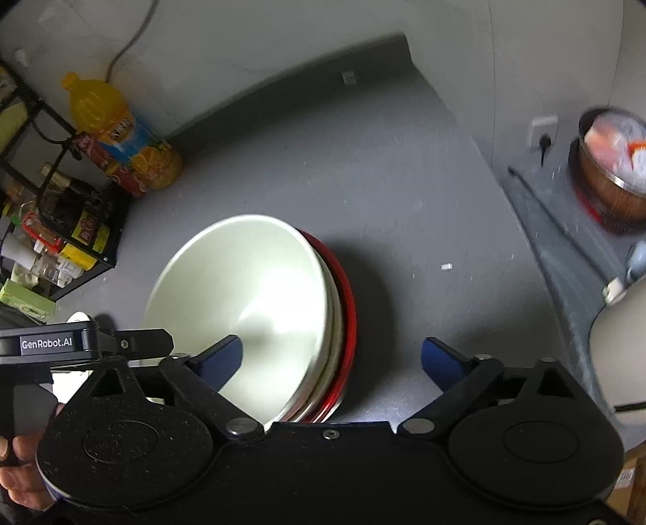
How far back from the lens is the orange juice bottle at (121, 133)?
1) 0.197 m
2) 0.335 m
2
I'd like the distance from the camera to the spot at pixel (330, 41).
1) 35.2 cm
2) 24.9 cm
1
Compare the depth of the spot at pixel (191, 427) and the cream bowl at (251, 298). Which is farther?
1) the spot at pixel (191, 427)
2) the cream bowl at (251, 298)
2
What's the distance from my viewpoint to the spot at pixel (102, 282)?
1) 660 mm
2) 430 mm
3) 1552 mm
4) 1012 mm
2
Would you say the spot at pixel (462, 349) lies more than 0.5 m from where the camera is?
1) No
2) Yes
1
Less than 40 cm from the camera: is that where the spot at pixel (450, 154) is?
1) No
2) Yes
2
